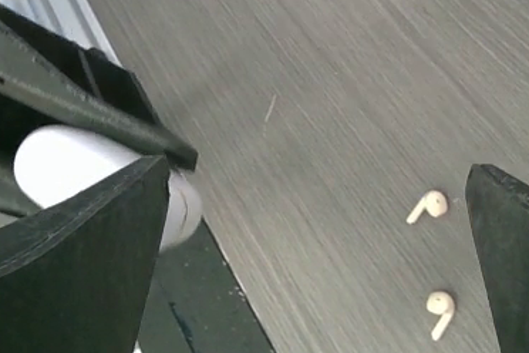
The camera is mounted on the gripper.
Counting only the direction the gripper points, the white earbud at [441, 305] is ahead of the jaw tips by five centimetres.
Relative to the end effector, the white earbud at [441, 305] falls on the right.
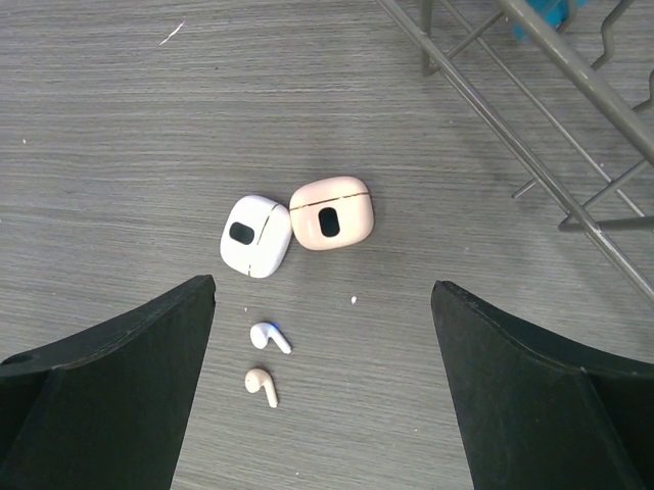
Counting only the direction the gripper points, the white charging case at [258, 232] is ahead of the jaw tips by nine centimetres.
Relative to the end effector, the white earbud at [264, 331] falls on the left.
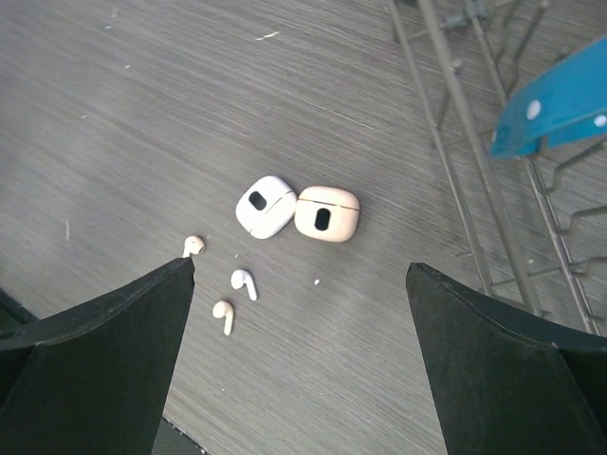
Counting only the direction the gripper points, the white earbud at [241, 277] is ahead of the jaw tips by ten centimetres.
Relative to the end effector, the white earbud at [241, 277] falls on the left.
